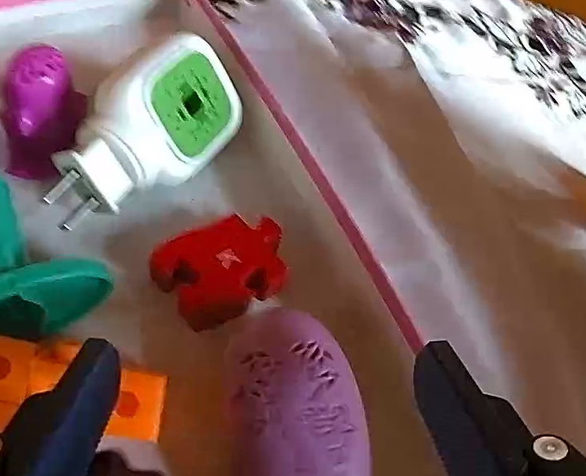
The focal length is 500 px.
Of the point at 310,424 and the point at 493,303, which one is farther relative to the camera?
the point at 493,303

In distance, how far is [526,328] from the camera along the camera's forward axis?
8.36 inches

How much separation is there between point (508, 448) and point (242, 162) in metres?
0.167

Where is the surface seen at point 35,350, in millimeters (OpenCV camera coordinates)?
(-74, 34, 127)

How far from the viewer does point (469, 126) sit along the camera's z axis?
0.290 m

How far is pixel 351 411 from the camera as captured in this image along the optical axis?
13.0 centimetres

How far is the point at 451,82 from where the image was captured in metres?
0.315

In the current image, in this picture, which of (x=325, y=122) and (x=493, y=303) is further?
(x=325, y=122)

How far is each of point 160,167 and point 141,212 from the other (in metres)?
0.029

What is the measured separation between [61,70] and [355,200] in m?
0.141

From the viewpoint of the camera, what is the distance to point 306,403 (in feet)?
0.419

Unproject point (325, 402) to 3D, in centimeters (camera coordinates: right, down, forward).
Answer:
(0.9, 4.4, 12.8)

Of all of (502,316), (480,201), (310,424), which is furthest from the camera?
(480,201)

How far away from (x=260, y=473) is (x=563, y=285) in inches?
7.63

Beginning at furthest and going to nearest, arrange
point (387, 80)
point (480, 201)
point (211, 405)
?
1. point (387, 80)
2. point (480, 201)
3. point (211, 405)

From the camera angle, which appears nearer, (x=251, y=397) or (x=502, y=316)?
(x=251, y=397)

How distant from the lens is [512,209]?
258 millimetres

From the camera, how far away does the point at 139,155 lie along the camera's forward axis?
161mm

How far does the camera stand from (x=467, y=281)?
0.717ft

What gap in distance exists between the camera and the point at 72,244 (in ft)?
0.575

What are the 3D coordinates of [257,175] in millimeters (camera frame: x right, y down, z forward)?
(-15, -27, 213)

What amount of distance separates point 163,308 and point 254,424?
63mm

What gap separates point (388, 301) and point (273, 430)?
0.061m
